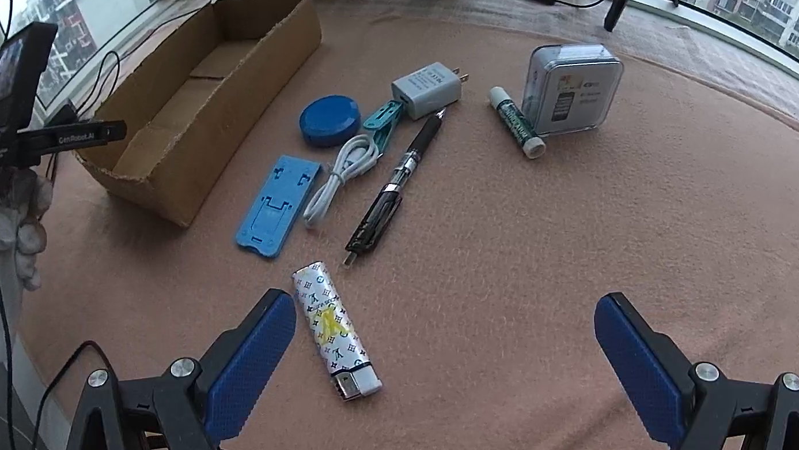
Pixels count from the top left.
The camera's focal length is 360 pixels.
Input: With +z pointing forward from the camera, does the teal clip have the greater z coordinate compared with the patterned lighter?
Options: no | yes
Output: yes
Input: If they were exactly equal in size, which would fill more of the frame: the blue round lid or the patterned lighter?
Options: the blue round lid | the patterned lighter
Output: the patterned lighter
